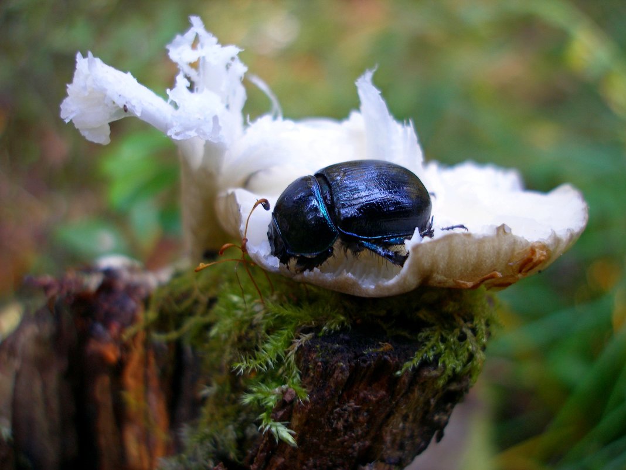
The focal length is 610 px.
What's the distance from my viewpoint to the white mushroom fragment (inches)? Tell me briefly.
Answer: Depth: 2.9 inches.
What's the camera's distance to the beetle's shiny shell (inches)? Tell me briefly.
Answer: Roughly 2.4 inches from the viewpoint.
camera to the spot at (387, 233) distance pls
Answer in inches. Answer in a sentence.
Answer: The depth is 2.4 inches.
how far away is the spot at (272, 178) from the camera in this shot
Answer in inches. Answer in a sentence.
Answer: The camera is 2.9 inches from the spot at (272, 178).
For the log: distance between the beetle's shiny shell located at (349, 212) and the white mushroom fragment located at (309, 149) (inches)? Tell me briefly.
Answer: Approximately 0.6 inches.
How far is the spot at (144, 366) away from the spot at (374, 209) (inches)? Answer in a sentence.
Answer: It comes to 1.6 inches.
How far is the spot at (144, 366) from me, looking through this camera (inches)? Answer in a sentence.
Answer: That's 3.2 inches.
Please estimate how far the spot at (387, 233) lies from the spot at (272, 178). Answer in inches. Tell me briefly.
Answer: About 0.7 inches apart.
